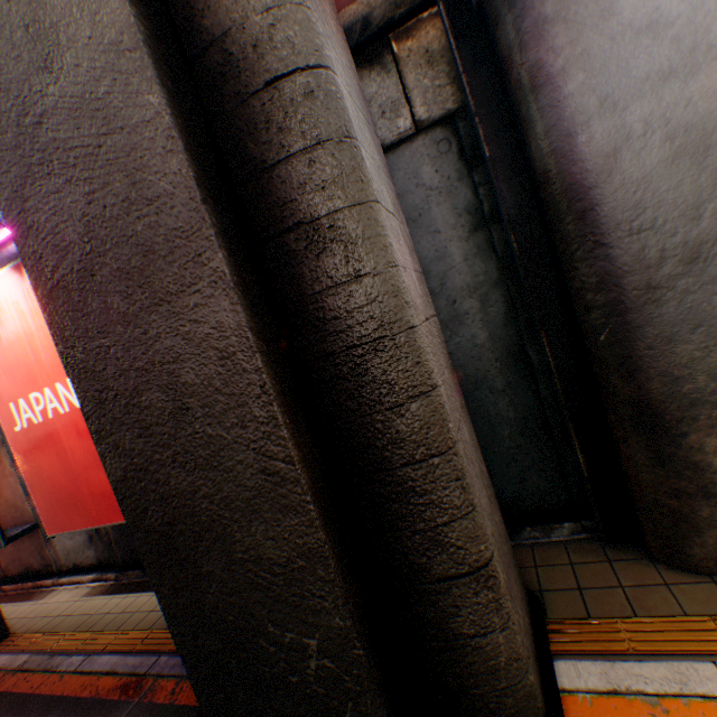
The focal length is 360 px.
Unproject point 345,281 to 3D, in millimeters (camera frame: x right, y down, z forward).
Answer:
(-77, -462, 2156)

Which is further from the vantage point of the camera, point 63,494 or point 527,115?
point 63,494

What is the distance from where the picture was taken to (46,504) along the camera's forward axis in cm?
629

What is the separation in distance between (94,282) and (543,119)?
11.9ft

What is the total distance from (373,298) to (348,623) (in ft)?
6.27

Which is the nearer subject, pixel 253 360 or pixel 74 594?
pixel 253 360

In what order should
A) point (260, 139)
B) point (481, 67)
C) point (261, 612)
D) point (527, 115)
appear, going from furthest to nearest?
point (481, 67)
point (527, 115)
point (261, 612)
point (260, 139)

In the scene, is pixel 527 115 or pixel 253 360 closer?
pixel 253 360

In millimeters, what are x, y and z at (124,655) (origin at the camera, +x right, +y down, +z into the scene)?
(-3029, 3857, 4648)

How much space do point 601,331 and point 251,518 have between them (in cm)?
319

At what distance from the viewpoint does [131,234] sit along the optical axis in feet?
6.89

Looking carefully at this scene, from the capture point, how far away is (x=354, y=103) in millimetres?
2506

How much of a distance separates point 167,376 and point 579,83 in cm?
373

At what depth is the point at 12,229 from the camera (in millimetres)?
2404

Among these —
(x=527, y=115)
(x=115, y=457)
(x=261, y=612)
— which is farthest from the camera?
(x=527, y=115)

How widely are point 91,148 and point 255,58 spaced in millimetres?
1089

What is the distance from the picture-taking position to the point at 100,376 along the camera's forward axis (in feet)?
7.83

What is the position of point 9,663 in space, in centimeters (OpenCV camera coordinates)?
(-521, 456, 536)

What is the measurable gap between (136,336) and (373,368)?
149cm

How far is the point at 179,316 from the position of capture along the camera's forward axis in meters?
2.09

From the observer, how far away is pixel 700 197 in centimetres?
269

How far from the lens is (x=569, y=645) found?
9.52 feet

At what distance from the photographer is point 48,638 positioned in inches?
223
